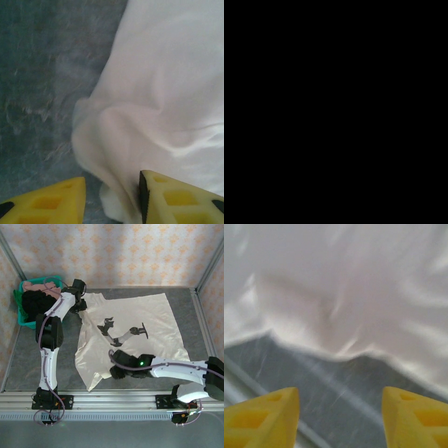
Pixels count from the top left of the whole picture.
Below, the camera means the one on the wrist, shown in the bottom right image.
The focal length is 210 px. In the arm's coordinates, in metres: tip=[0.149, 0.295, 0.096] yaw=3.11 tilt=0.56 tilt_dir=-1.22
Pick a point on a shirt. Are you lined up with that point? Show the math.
Shirt: pixel (354, 271)
Going straight down, the gripper lands at: (362, 367)
Error right in the image ≈ -0.004 m
Error up in the image ≈ 0.077 m
Image right, in the arm's axes = (cos(yaw), sin(yaw)) = (cos(3.11), sin(3.11)) = (-1.000, 0.032)
Image up, in the arm's axes = (-sin(yaw), cos(yaw)) = (-0.032, -1.000)
Move = error right × image right + error up × image up = -0.004 × (-1.000, 0.032) + 0.077 × (-0.032, -1.000) = (0.002, -0.077) m
Goal = tip + move = (0.149, 0.295) + (0.002, -0.077) = (0.151, 0.218) m
Distance to move = √(0.002² + (-0.077)²) = 0.077 m
Lined up (within 0.02 m)? 0.077 ≥ 0.02, so no
